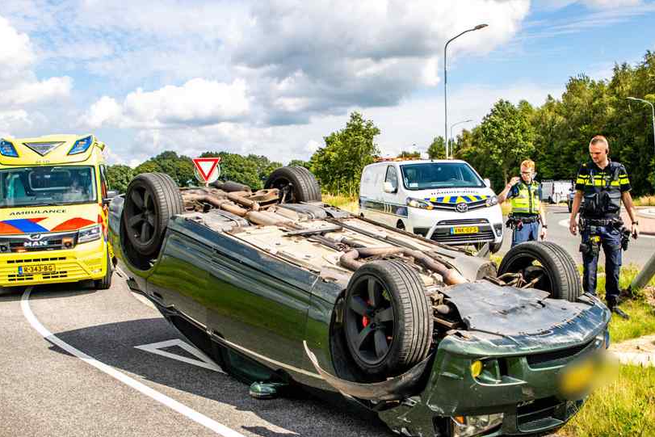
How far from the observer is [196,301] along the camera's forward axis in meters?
6.06

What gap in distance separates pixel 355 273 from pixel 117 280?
31.1 feet

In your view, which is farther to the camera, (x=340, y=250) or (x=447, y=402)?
(x=340, y=250)

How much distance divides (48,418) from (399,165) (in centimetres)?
974

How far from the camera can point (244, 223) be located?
251 inches

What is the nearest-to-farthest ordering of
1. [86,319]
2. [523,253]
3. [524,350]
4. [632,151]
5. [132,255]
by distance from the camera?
[524,350] < [523,253] < [132,255] < [86,319] < [632,151]

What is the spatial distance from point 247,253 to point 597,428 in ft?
9.30

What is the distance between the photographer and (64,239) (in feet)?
36.8

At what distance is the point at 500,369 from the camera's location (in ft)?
13.2

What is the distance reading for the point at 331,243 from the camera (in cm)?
594

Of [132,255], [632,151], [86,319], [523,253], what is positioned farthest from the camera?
[632,151]

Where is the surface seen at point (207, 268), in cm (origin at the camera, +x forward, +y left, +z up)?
(590, 99, -42)

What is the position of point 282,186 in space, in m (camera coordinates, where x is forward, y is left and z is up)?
(8.16, 0.51, 0.36)

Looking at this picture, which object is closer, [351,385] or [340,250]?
[351,385]

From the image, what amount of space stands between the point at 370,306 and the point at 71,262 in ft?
26.1

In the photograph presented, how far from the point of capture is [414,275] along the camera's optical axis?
4.35m

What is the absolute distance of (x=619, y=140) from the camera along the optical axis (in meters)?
63.1

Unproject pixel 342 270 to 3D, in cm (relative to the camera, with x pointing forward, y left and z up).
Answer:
(512, -12, -38)

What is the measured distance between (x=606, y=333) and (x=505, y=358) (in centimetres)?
106

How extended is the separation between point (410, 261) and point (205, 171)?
1407 centimetres

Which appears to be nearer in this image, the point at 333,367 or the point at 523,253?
the point at 333,367

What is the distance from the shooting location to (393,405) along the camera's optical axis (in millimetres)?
4346

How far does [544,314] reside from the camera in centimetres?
449
